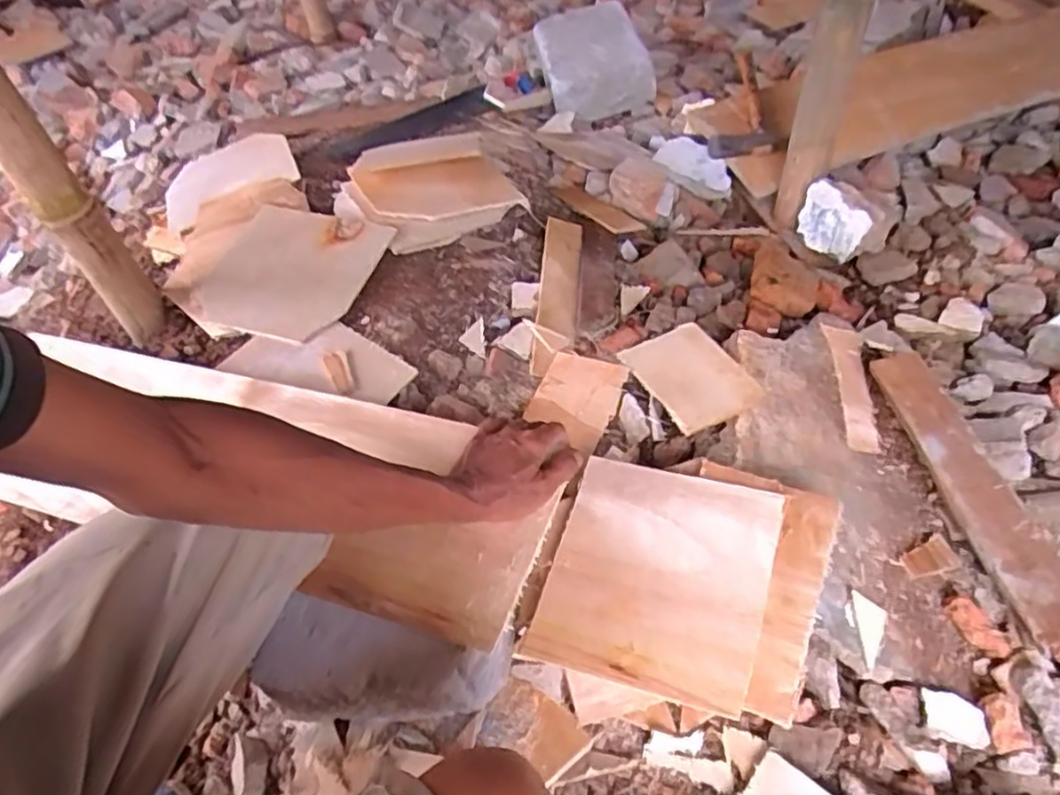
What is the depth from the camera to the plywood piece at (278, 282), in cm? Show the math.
Edge pixels: (165, 290), (394, 230)
Physical size across the view ~ 33.4 cm
Size in pixels = sqrt((394 - 165)**2 + (290 - 230)**2) = 237 px
Focal length ~ 670 px
Distance = focal length * physical size / size in pixels = 670 * 33.4 / 237 = 94.4 cm
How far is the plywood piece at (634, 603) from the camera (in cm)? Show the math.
Edge pixels: (554, 554), (764, 617)
Physical size across the view ~ 20.2 cm
Size in pixels = sqrt((764 - 554)**2 + (617 - 554)**2) = 219 px
Distance = focal length * physical size / size in pixels = 670 * 20.2 / 219 = 61.8 cm
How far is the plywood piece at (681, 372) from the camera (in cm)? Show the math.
Edge pixels: (616, 355), (763, 395)
Physical size across the view ~ 18.5 cm
Size in pixels = sqrt((763 - 616)**2 + (395 - 355)**2) = 152 px
Distance = focal length * physical size / size in pixels = 670 * 18.5 / 152 = 81.5 cm
